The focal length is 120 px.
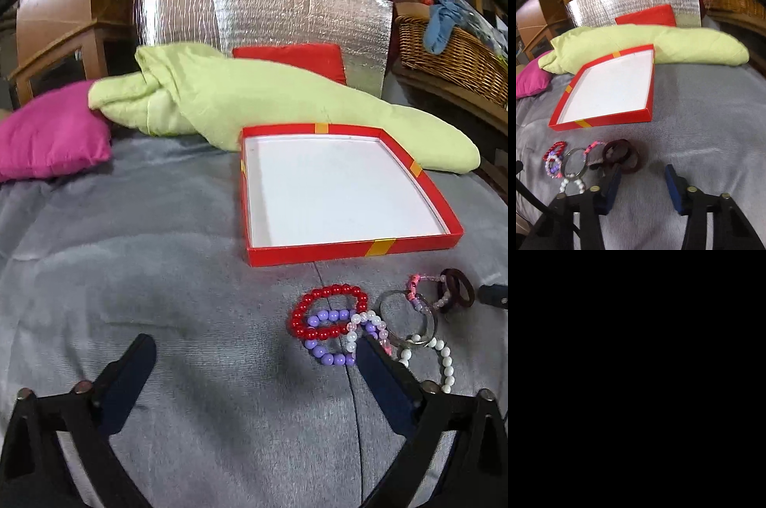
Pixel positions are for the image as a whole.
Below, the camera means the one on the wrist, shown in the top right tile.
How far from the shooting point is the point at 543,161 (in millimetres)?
195

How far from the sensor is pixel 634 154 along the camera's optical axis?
16.4 cm

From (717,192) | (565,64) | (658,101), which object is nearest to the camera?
(717,192)

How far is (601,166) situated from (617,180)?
71 millimetres

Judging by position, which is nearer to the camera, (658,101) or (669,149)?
(669,149)

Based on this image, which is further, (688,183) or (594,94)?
(594,94)

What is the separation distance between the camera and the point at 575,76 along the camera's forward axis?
34.0cm

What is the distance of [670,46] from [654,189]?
353 mm

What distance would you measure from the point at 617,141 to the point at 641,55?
292 millimetres

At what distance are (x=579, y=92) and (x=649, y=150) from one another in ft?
0.943

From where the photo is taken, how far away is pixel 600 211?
61 mm

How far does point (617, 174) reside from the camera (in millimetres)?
100

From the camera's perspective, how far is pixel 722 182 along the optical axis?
11.3cm

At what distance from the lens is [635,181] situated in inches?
5.55

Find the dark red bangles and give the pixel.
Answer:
(632, 167)

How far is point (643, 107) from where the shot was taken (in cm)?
21.0

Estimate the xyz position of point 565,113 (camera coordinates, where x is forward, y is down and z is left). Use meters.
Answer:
(0.274, -0.036, 0.204)

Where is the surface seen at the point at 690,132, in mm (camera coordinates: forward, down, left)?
(168, 11, -76)

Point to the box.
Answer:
(611, 121)
